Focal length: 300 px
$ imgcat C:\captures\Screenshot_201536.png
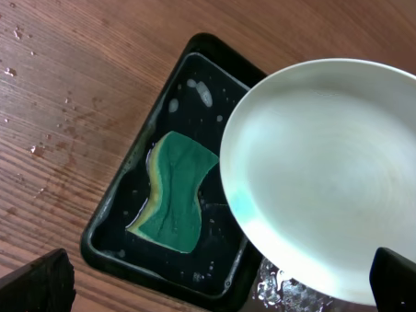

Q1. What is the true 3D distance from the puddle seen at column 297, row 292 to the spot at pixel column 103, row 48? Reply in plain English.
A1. roughly 38.3 centimeters

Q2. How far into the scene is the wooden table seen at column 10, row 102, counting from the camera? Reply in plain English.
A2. Around 29.1 centimeters.

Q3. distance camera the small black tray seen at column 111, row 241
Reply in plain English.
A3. Approximately 31.0 centimeters.

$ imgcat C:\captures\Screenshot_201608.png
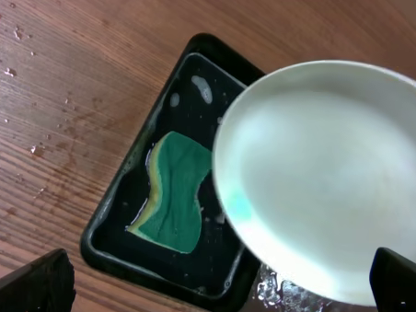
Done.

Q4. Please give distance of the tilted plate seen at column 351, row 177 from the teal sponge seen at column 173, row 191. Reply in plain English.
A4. Roughly 18.0 centimeters in a straight line.

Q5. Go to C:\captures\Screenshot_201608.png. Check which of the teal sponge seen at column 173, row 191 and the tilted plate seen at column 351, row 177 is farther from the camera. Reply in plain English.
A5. The teal sponge, it's more distant.

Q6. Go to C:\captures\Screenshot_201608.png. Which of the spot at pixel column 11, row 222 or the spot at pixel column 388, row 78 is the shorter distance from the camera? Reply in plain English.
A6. That would be the spot at pixel column 388, row 78.

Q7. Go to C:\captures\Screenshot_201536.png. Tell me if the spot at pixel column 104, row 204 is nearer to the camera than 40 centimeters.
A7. yep

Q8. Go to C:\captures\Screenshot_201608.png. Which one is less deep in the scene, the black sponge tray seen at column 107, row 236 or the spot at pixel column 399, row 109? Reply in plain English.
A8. That's the spot at pixel column 399, row 109.

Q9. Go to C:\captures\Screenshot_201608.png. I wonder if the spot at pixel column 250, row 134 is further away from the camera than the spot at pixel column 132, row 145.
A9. nope

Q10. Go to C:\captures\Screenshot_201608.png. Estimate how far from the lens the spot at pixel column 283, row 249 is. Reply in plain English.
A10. I'd say 25.3 centimeters.

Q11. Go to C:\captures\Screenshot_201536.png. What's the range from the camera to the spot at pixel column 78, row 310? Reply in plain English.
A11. I'd say 29.6 centimeters.

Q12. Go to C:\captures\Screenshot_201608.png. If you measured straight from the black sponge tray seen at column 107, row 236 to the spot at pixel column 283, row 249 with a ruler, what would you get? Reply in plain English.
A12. 17.7 centimeters or so.

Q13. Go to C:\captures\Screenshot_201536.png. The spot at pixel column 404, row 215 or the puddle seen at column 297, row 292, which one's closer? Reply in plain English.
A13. The spot at pixel column 404, row 215 is in front.

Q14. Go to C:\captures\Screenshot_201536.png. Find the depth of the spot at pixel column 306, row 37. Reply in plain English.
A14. Around 44.4 centimeters.

